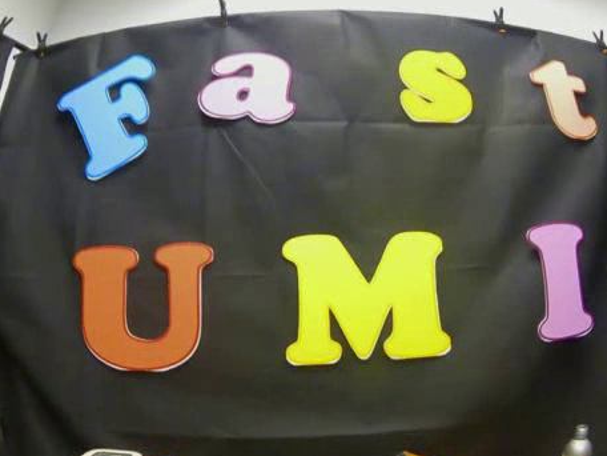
Has the spot at <155, 107> got more than 29 inches of space between it and the camera? (yes/no) Answer: Yes
What is the direct line distance between the spot at <431, 178> and the spot at <155, 107> (inches)? Answer: 26.9
Could you estimate how far the spot at <431, 178> is from the camera (inches)? Answer: 36.9
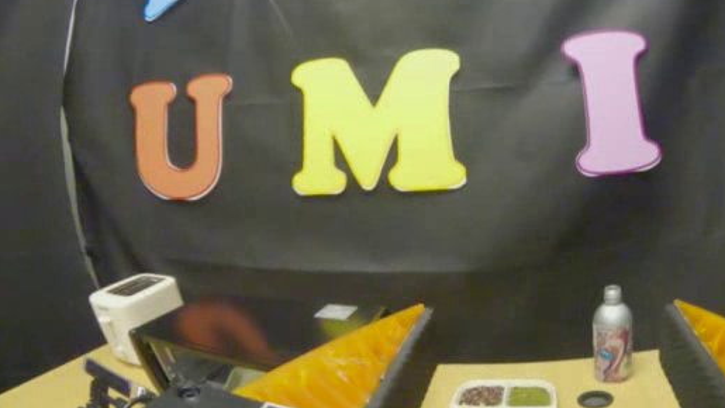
Has the spot at <527, 306> got more than 51 inches of space between it and the camera? (yes/no) Answer: No
What is the direct line distance between the spot at <224, 238> and the spot at <484, 355> (inches)? Answer: 24.0
Could you estimate how far the spot at <461, 79> is from the camera (inches)? Answer: 33.4
